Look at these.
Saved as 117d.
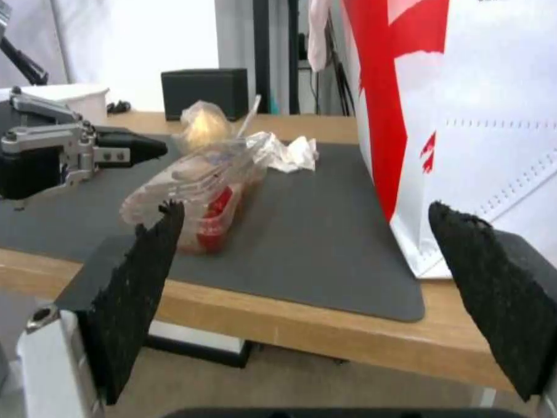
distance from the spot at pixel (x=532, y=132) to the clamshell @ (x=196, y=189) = 27 cm
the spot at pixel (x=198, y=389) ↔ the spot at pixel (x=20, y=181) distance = 105 cm
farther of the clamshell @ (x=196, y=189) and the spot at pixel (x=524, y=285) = The clamshell @ (x=196, y=189)
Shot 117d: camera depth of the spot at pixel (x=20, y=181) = 21 cm
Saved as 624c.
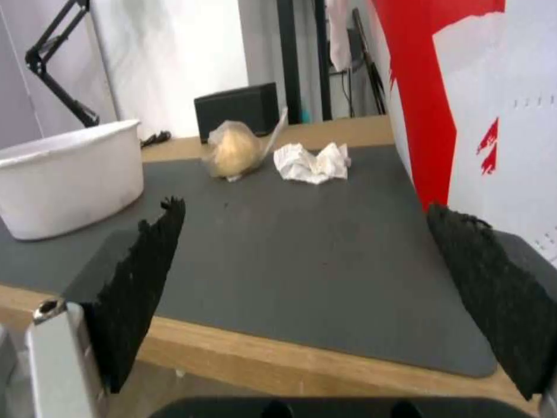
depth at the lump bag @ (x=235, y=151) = 47 cm
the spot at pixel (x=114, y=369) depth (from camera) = 7 cm
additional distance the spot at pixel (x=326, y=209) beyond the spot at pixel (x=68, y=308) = 27 cm
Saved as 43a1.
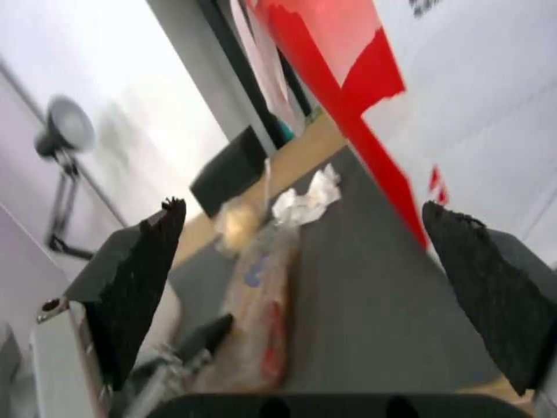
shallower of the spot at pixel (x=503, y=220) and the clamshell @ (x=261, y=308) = The spot at pixel (x=503, y=220)
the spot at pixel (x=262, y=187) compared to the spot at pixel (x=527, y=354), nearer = The spot at pixel (x=527, y=354)
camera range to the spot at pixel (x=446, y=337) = 21 cm
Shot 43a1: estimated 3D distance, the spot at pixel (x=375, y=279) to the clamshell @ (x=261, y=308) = 12 cm
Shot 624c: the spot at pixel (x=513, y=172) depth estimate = 16 cm
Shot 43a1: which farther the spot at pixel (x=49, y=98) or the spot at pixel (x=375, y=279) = The spot at pixel (x=49, y=98)
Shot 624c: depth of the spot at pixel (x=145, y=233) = 9 cm
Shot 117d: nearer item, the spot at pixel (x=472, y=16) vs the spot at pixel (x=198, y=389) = The spot at pixel (x=472, y=16)
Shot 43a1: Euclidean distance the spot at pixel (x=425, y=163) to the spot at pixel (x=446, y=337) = 10 cm
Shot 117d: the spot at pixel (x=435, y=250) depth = 24 cm
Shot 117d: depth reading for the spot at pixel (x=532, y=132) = 20 cm
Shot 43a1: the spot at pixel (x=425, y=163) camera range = 18 cm
